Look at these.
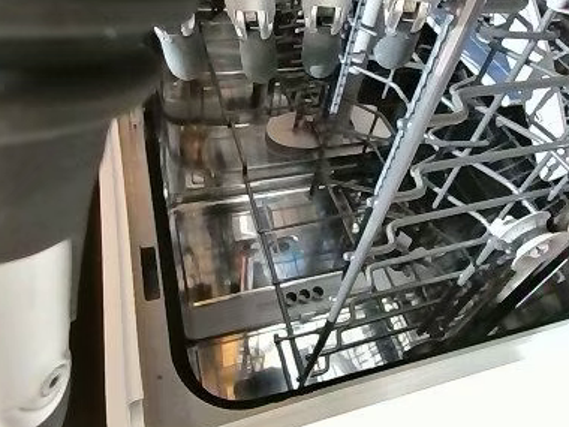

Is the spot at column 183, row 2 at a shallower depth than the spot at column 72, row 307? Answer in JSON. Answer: {"value": true}
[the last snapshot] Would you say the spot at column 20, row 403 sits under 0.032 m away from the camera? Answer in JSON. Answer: {"value": false}
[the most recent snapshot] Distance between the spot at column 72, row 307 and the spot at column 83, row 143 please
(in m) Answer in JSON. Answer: {"value_m": 0.03}
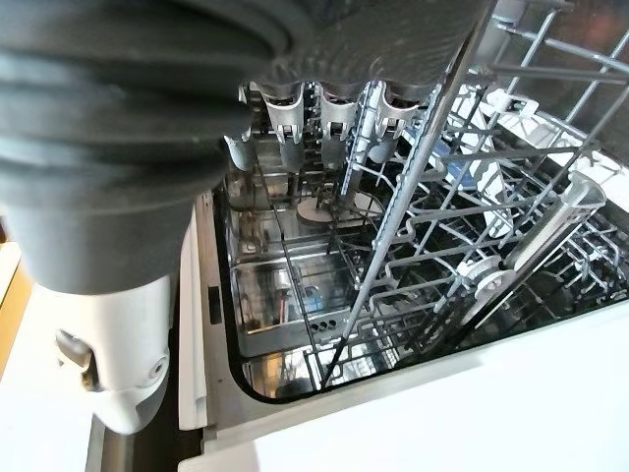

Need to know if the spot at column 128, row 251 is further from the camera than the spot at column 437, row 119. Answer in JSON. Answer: {"value": false}
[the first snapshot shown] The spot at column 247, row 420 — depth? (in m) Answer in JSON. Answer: {"value_m": 0.20}
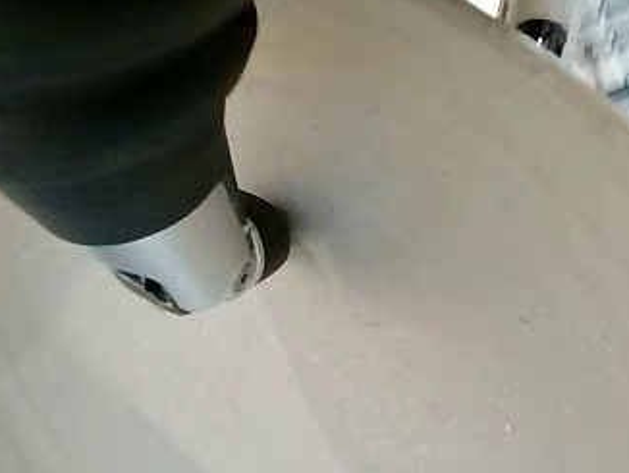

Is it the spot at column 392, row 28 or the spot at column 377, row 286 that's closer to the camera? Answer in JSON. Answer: {"value": "spot at column 392, row 28"}
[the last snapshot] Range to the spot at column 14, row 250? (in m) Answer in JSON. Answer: {"value_m": 0.16}
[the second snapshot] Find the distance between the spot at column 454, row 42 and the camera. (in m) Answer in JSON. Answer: {"value_m": 0.07}
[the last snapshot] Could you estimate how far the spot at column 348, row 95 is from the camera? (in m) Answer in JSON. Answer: {"value_m": 0.10}
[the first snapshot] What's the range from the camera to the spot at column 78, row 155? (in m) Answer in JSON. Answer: {"value_m": 0.06}
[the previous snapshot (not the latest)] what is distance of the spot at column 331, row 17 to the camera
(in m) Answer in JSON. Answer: {"value_m": 0.06}
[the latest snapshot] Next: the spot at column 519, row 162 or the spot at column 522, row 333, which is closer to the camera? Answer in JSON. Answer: {"value": "spot at column 519, row 162"}
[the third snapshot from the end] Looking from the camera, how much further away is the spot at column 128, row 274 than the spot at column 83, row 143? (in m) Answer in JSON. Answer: {"value_m": 0.16}
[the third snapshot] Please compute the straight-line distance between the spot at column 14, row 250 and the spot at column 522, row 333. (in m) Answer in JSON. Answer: {"value_m": 0.13}
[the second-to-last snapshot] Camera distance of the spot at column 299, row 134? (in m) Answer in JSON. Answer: {"value_m": 0.16}
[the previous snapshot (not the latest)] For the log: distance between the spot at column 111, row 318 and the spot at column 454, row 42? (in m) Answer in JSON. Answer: {"value_m": 0.10}
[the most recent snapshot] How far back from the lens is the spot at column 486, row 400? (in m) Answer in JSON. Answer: {"value_m": 0.13}
